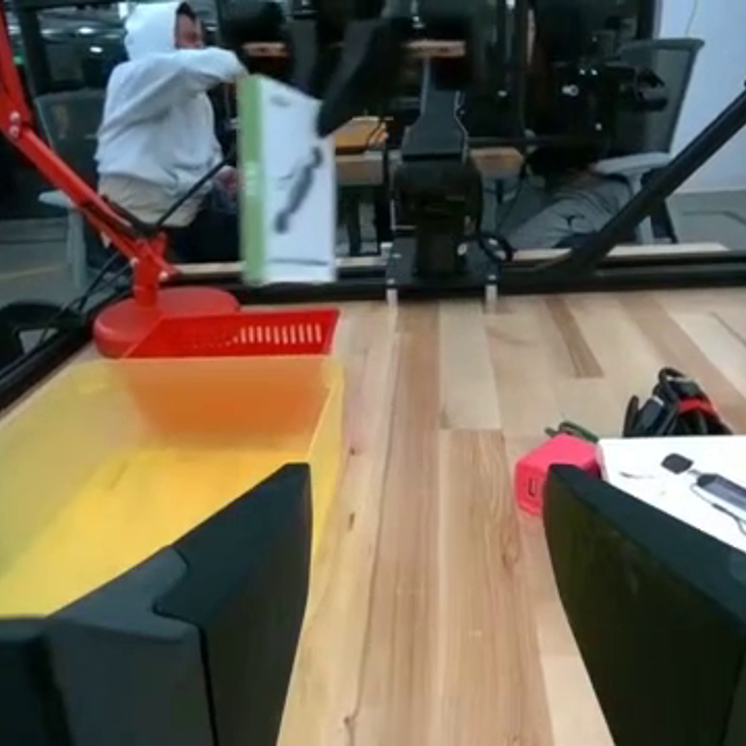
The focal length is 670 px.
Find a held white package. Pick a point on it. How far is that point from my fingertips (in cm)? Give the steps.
Where the fingertips would meet: at (435, 497), depth ~ 11.0 cm
Held white package: at (284, 183), depth ~ 40.2 cm
Forward = object depth - fingertip depth = 40.2 - 11.0 = 29.2 cm
Right of the fingertips ~ -6.3 cm
Down from the fingertips ~ -13.6 cm
Total distance = sqrt(forward**2 + right**2 + down**2) = sqrt(29.2**2 + (-6.3)**2 + (-13.6)**2) = 32.8 cm
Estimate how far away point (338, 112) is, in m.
0.437
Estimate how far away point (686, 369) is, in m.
0.542
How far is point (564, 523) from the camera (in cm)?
9.7
